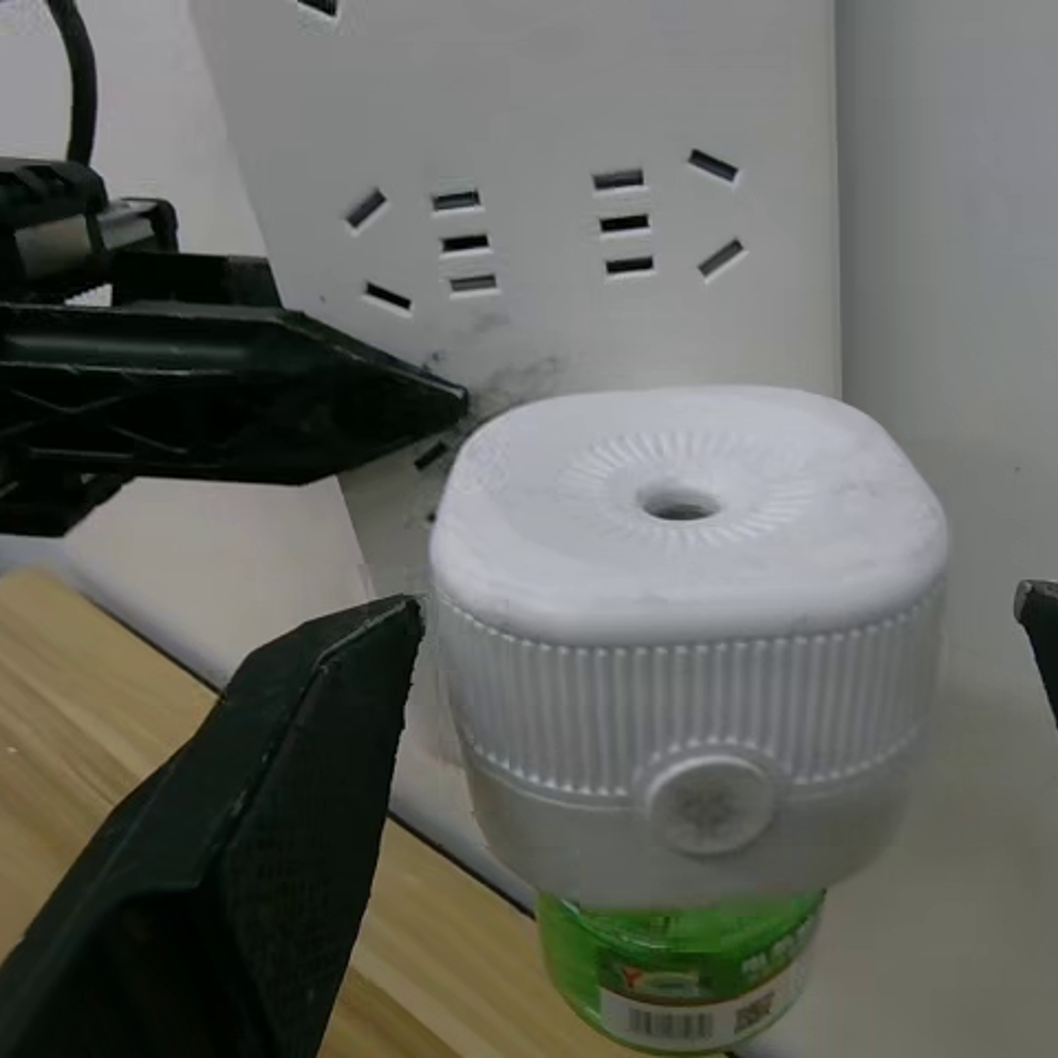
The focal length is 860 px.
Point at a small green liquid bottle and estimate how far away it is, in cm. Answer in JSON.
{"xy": [666, 981], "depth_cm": 12.1}
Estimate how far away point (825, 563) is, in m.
0.085
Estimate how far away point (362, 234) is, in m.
0.131
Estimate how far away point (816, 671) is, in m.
0.084
